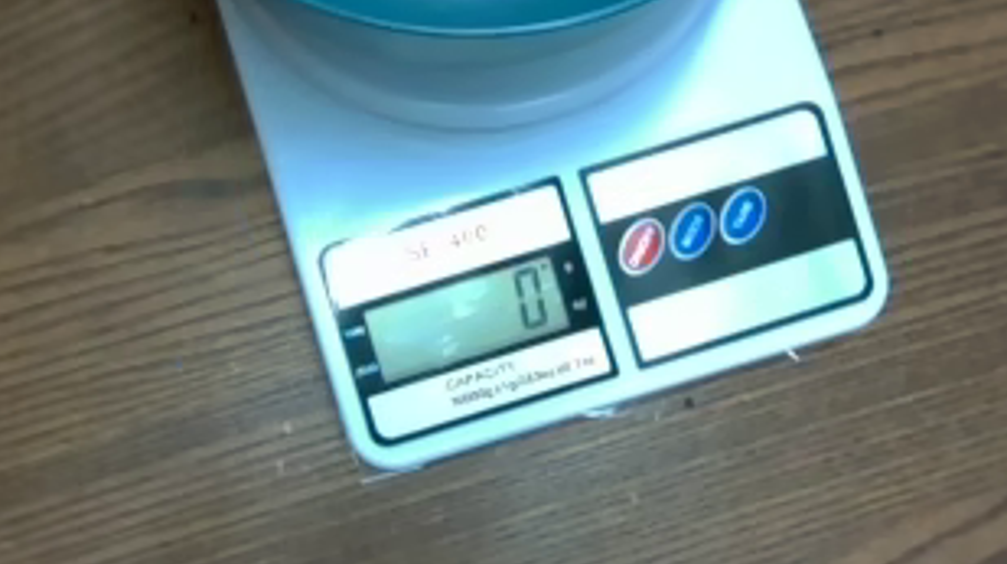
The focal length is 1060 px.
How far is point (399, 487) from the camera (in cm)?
29.4
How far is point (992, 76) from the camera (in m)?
0.307
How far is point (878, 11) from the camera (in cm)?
31.0
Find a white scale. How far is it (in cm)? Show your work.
Location: (575, 210)
Edges: (285, 223), (818, 62)
Size in pixels = √((818 − 285)² + (223 − 62)²) = 557 px
Actual size ≈ 15.0 cm
Depth = focal length × actual size ÷ size in pixels = 1060 × 15.0 ÷ 557 = 28.5 cm
